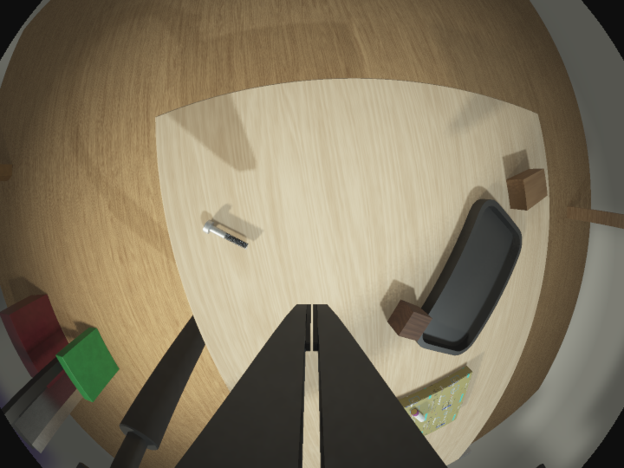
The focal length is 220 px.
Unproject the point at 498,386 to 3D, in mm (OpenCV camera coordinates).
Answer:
(429, 352, 291)

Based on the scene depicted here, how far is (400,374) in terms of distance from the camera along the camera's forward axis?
22.9cm

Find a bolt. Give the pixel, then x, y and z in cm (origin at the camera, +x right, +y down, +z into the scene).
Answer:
(223, 233), at (-7.2, 0.0, 17.1)

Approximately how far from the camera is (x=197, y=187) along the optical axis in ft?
0.558

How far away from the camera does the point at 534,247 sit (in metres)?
0.230

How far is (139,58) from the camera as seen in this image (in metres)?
0.737

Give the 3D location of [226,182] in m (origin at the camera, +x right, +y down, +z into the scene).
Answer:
(-0.071, -0.043, 0.172)

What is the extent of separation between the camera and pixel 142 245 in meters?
0.936

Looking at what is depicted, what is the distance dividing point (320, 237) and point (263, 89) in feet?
0.462

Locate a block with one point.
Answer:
(409,321)

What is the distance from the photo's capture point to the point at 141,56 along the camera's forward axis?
0.738 m

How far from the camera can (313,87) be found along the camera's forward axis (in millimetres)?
166

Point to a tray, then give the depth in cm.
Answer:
(471, 279), 21.4 cm

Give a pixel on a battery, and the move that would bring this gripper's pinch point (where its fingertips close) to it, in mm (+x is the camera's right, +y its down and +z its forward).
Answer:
(418, 415), offset (154, 226, 112)

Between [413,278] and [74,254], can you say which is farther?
[74,254]

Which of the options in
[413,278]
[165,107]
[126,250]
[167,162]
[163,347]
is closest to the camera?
[167,162]

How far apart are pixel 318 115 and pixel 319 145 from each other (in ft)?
0.089

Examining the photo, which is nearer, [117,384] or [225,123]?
[225,123]

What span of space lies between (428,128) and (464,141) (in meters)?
0.053

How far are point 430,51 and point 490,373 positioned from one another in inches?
63.13

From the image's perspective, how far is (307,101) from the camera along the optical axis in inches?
6.62
